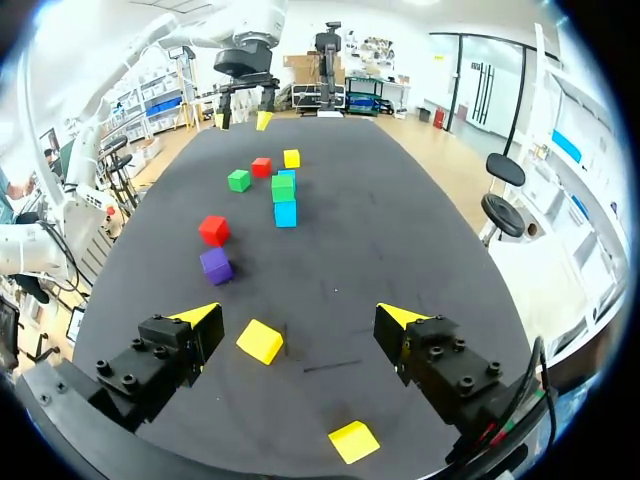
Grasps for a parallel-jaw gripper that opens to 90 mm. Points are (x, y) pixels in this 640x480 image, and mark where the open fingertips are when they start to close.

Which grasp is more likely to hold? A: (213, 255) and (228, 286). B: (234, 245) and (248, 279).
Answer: A

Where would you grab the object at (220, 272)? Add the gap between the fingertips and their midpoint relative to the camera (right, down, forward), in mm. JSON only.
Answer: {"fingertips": [[202, 278], [238, 261]], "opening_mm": 52, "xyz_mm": [-108, 47, 245]}

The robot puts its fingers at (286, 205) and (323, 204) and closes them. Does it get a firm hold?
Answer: No

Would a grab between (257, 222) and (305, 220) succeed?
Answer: No

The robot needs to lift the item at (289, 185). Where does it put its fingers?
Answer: [[266, 202], [302, 200]]

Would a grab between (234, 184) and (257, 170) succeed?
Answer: No

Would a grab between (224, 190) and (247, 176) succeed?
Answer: Yes

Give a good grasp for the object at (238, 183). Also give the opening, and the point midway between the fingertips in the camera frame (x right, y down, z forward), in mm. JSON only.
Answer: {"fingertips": [[225, 182], [254, 187]], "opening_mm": 69, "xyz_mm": [-127, -90, 379]}

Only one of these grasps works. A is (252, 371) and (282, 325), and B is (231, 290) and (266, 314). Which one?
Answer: A

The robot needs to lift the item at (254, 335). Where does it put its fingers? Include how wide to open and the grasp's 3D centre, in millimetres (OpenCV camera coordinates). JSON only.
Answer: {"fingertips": [[242, 369], [279, 319]], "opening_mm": 66, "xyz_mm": [-44, 110, 183]}

